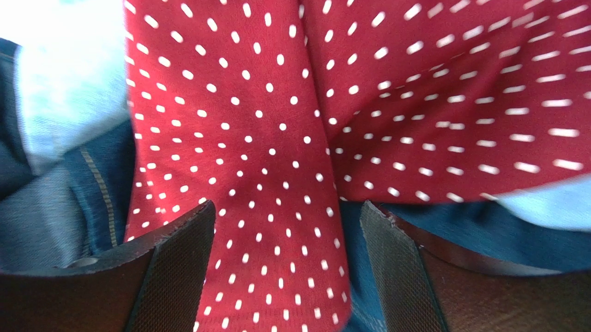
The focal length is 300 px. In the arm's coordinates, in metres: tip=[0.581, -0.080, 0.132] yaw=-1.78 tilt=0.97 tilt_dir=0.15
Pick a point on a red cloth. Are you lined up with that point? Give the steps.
Red cloth: at (423, 109)
Spot straight below the gripper: (294, 198)
Offset right in the picture ~ 0.061 m
Offset up in the picture ~ 0.042 m
Picture right, in the arm's axes = (cos(yaw), sin(yaw)) = (cos(-1.78), sin(-1.78)) = (-0.208, -0.978)
Picture up, in the arm's axes = (-sin(yaw), cos(yaw)) = (0.978, -0.208)
Move = offset right * picture right + offset up * picture up = 0.061 * (-0.208, -0.978) + 0.042 * (0.978, -0.208) = (0.028, -0.068) m
Goal = tip + move = (0.581, -0.080) + (0.028, -0.068) = (0.609, -0.148) m
Distance to move = sqrt(0.028**2 + (-0.068)**2) = 0.074 m
Lined up (within 0.02 m)? 0.074 >= 0.02, so no
